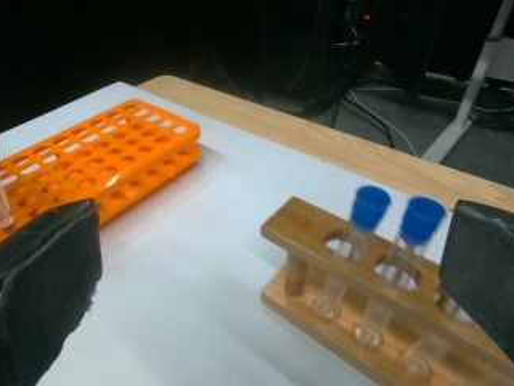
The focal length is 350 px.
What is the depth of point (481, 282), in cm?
7.5
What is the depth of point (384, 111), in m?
1.717
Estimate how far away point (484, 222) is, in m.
0.074
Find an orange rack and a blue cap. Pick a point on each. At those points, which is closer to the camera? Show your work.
Orange rack: at (114, 156), depth ≈ 34.2 cm
Blue cap: at (370, 205), depth ≈ 16.0 cm
Comparison: 16.0 < 34.2
Closer to the camera: blue cap
